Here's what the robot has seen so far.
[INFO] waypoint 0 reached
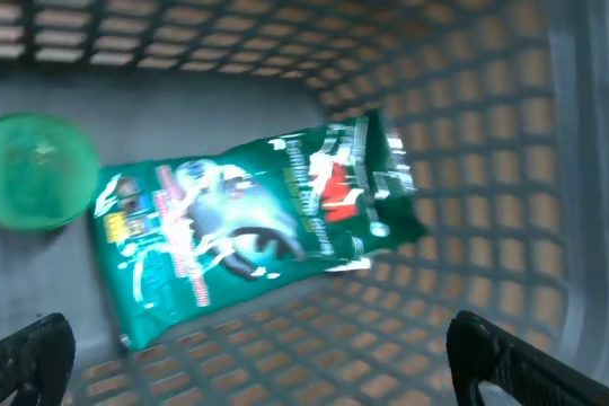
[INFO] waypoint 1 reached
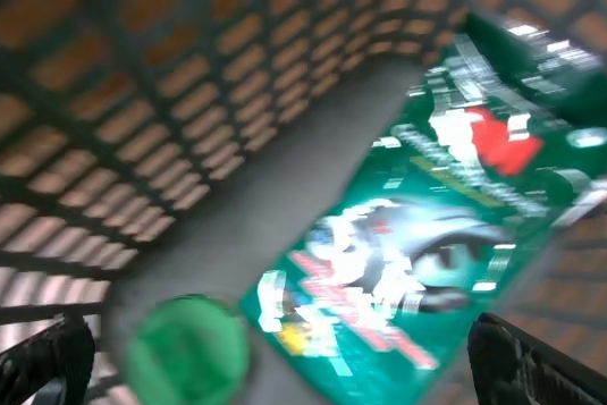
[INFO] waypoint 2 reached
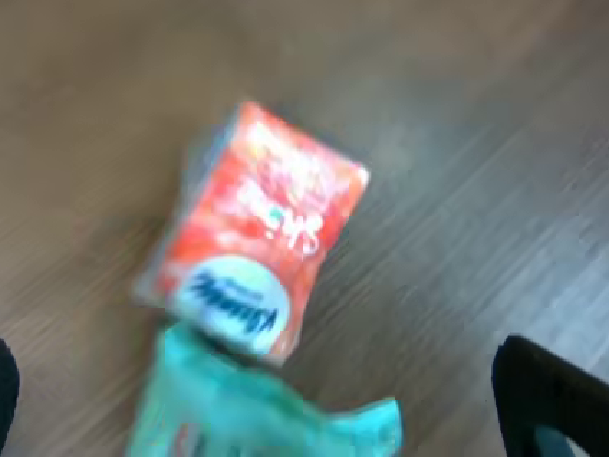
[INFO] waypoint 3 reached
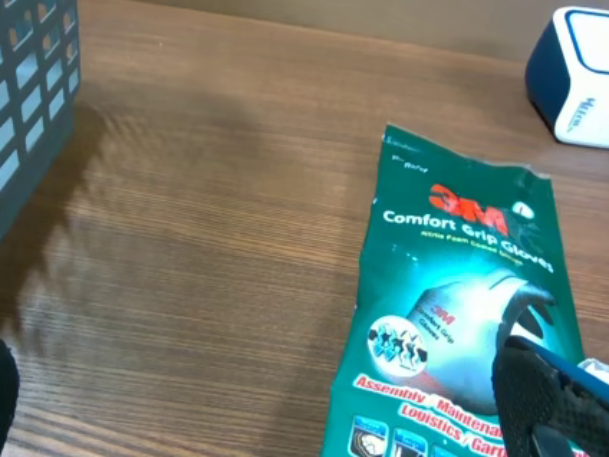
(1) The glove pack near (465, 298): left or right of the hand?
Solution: right
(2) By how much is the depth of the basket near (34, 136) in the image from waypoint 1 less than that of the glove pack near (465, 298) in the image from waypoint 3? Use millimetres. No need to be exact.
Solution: 121 mm
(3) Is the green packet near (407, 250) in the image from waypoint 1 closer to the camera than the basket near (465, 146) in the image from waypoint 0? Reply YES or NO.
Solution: YES
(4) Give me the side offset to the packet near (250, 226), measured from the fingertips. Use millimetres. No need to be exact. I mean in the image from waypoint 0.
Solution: left 10 mm
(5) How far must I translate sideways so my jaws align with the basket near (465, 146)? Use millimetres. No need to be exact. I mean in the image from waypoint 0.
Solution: right 168 mm
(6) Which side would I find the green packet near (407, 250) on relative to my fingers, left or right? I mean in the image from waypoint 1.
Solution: right
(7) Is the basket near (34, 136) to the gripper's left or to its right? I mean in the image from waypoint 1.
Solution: left
